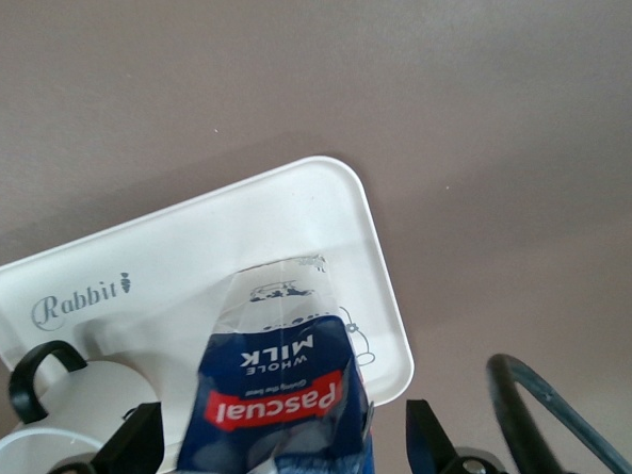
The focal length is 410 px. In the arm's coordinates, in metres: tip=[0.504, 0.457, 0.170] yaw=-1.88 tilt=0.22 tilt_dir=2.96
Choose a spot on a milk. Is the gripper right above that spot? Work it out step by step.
Milk: at (278, 395)
Going straight down, the gripper lands at: (284, 407)
Error right in the picture: about -0.002 m
Error up in the picture: about 0.009 m
Picture right, in the arm's axes = (cos(yaw), sin(yaw)) = (cos(-1.88), sin(-1.88)) = (-0.304, -0.953)
Picture up, in the arm's axes = (-sin(yaw), cos(yaw)) = (0.953, -0.304)
Move = error right * picture right + error up * picture up = -0.002 * (-0.304, -0.953) + 0.009 * (0.953, -0.304) = (0.009, -0.001) m
Goal = tip + move = (0.504, 0.457) + (0.009, -0.001) = (0.513, 0.456) m
Distance to move = sqrt(0.009^2 + (-0.001)^2) = 0.009 m
Lined up (within 0.02 m)? 0.009 < 0.02, so yes
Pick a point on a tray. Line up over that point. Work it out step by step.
Tray: at (289, 213)
Going straight down, the gripper lands at: (284, 407)
Error right in the picture: about 0.002 m
Error up in the picture: about 0.042 m
Picture right, in the arm's axes = (cos(yaw), sin(yaw)) = (cos(-1.88), sin(-1.88)) = (-0.304, -0.953)
Picture up, in the arm's axes = (-sin(yaw), cos(yaw)) = (0.953, -0.304)
Move = error right * picture right + error up * picture up = 0.002 * (-0.304, -0.953) + 0.042 * (0.953, -0.304) = (0.039, -0.015) m
Goal = tip + move = (0.504, 0.457) + (0.039, -0.015) = (0.543, 0.442) m
Distance to move = sqrt(0.039^2 + (-0.015)^2) = 0.042 m
Lined up already (within 0.02 m)? 0.042 >= 0.02, so no
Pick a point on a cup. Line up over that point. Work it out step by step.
Cup: at (76, 417)
Going straight down, the gripper lands at: (284, 407)
Error right in the picture: about -0.140 m
Error up in the picture: about -0.074 m
Picture right, in the arm's axes = (cos(yaw), sin(yaw)) = (cos(-1.88), sin(-1.88)) = (-0.304, -0.953)
Picture up, in the arm's axes = (-sin(yaw), cos(yaw)) = (0.953, -0.304)
Move = error right * picture right + error up * picture up = -0.140 * (-0.304, -0.953) + (-0.074) * (0.953, -0.304) = (-0.028, 0.156) m
Goal = tip + move = (0.504, 0.457) + (-0.028, 0.156) = (0.476, 0.613) m
Distance to move = sqrt((-0.028)^2 + 0.156^2) = 0.158 m
Lined up already (within 0.02 m)? 0.158 >= 0.02, so no
